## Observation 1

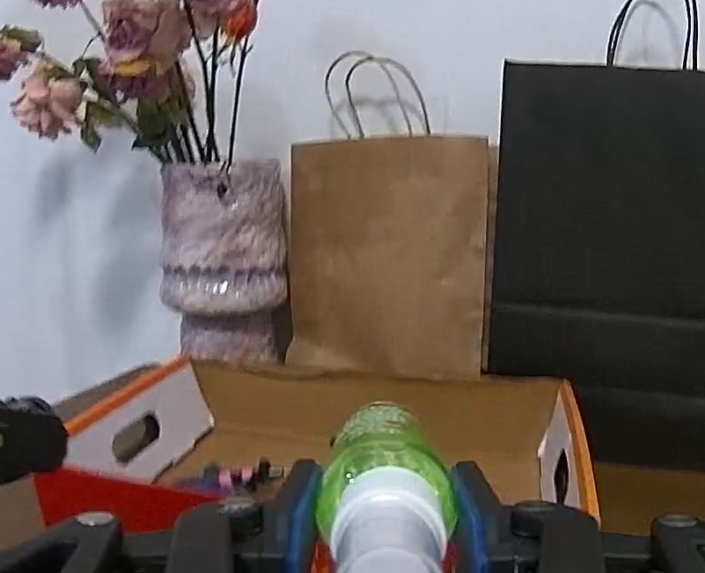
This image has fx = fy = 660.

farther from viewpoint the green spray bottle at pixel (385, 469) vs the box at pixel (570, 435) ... box
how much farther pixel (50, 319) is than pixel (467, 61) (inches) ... 11.2
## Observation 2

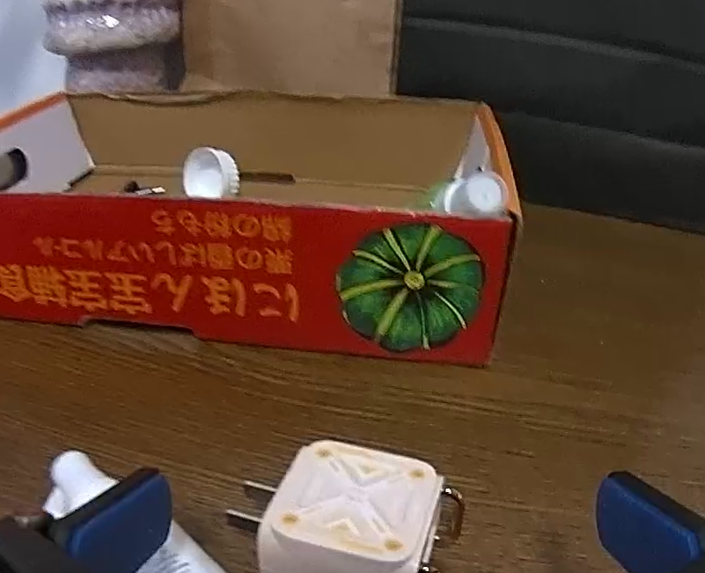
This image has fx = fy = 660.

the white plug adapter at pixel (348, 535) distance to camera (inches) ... 5.3
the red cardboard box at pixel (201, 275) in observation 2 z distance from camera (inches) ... 10.8
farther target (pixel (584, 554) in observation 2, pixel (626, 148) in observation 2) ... pixel (626, 148) in observation 2
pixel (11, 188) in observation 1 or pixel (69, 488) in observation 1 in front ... pixel (69, 488) in observation 1
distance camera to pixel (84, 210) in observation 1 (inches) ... 33.2
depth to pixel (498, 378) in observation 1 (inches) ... 20.1
